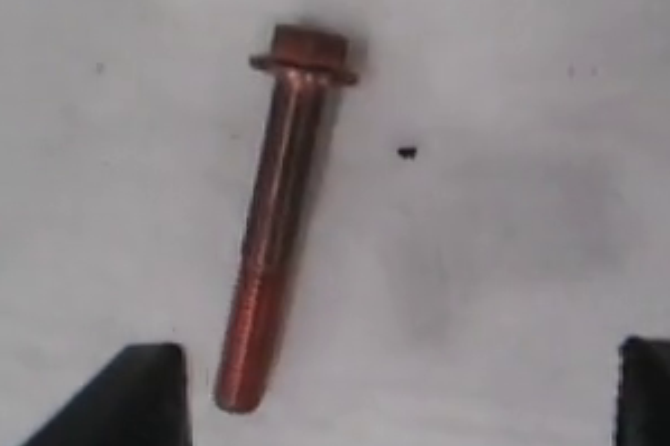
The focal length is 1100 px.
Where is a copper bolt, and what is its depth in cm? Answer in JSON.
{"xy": [281, 220], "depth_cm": 21.1}
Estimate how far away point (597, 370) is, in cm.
21.0
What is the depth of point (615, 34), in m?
0.210
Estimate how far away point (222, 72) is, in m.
0.215
